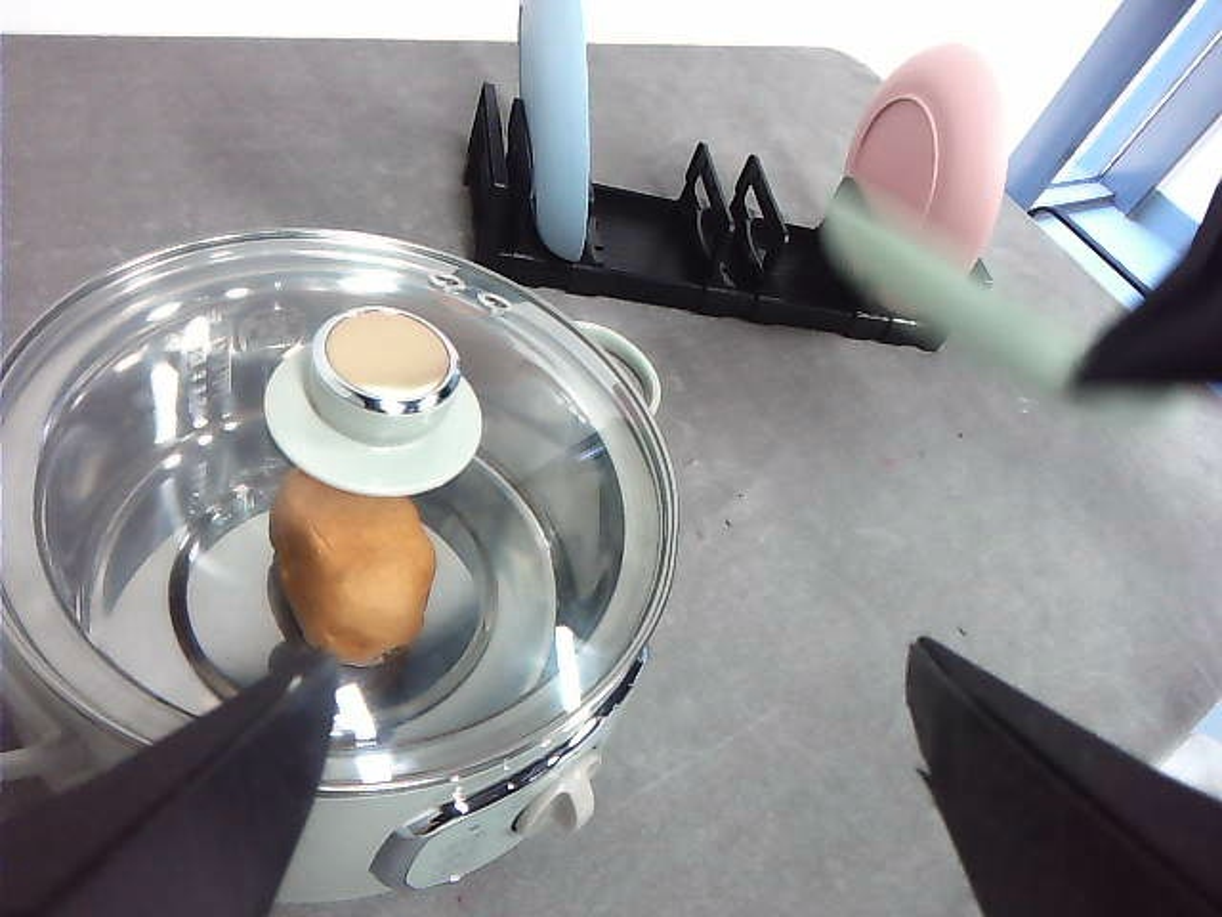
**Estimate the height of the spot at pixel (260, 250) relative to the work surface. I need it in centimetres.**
14.1 centimetres

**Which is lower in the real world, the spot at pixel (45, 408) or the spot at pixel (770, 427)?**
the spot at pixel (770, 427)

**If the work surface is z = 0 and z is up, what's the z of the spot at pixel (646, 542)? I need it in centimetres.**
13.3 centimetres

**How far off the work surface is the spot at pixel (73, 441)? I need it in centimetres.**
11.5 centimetres

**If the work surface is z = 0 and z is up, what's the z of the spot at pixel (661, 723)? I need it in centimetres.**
0.0 centimetres

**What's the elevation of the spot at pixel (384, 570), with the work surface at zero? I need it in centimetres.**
10.2 centimetres

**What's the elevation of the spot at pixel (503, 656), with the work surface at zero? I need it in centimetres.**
3.4 centimetres

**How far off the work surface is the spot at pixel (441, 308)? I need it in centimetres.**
14.0 centimetres

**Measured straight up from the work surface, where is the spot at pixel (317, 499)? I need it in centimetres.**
10.6 centimetres

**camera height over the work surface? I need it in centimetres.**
40.4 centimetres

